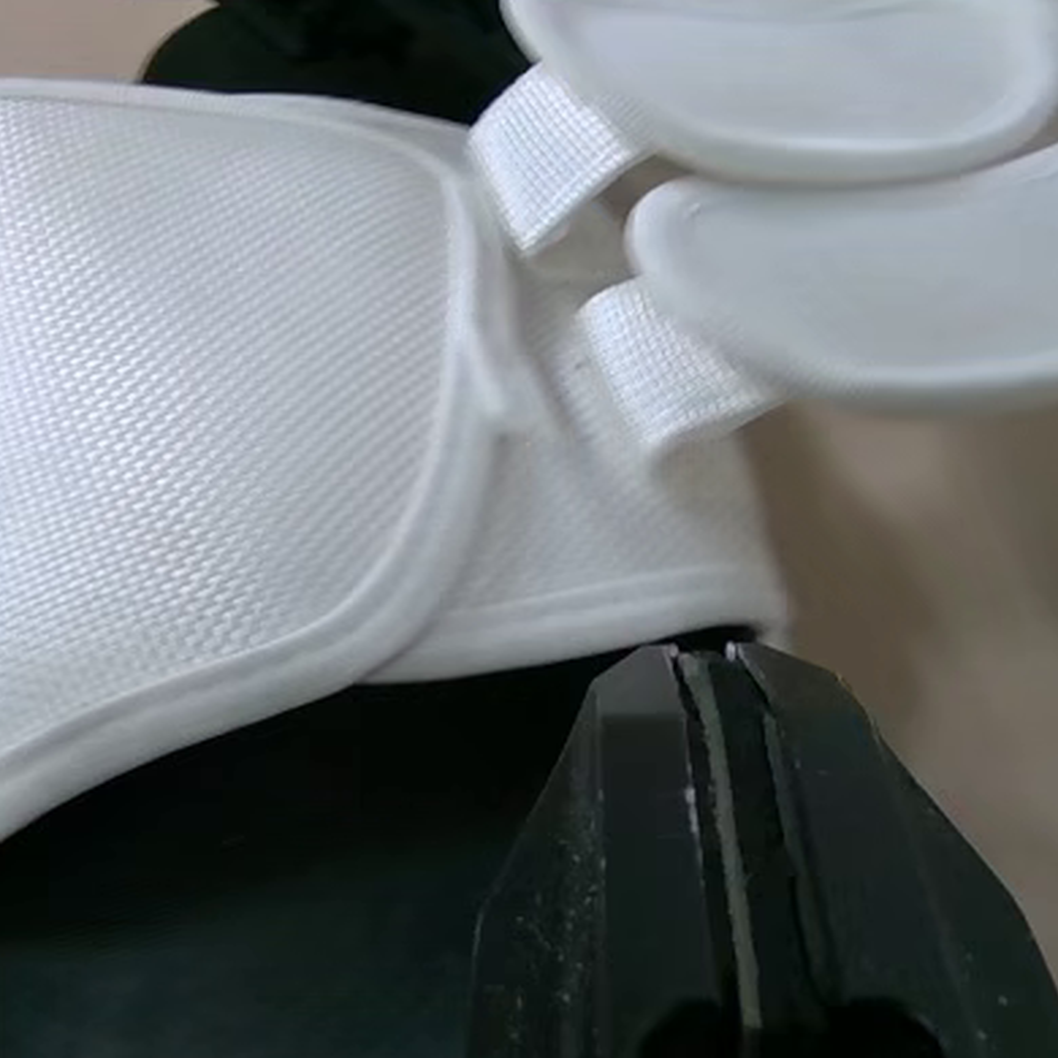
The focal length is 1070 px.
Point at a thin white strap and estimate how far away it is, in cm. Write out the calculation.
Pixel: (549, 153)
Opposite edges: (493, 202), (593, 106)
Size in pixels = sqrt((593 - 493)^2 + (202 - 106)^2) = 139 px
True size ≈ 1.6 cm
Depth = focal length * true size / size in pixels = 1070 * 1.6 / 139 = 12.3 cm
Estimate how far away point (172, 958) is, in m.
0.10
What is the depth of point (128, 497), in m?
0.10
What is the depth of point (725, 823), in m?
0.07
